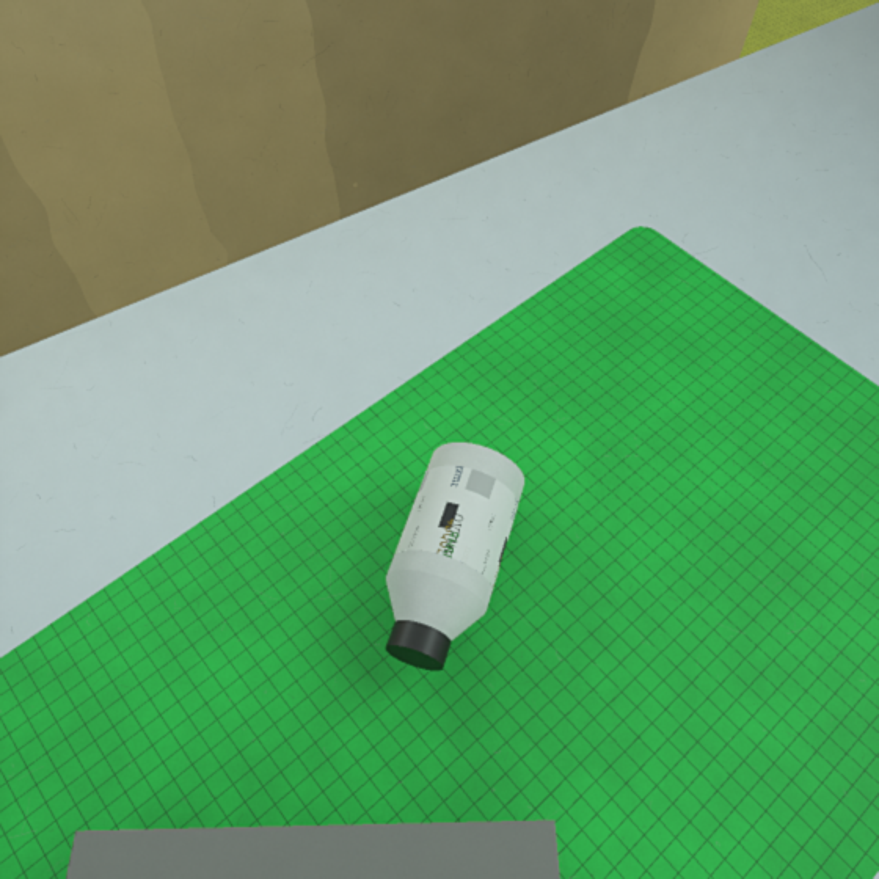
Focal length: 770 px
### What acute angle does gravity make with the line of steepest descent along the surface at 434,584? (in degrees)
58

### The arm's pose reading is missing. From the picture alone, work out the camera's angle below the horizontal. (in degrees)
58

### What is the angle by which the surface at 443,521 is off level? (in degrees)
11

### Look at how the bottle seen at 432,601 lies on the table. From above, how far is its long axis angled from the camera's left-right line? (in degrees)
72

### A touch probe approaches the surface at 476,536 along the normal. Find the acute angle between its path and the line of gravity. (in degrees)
29

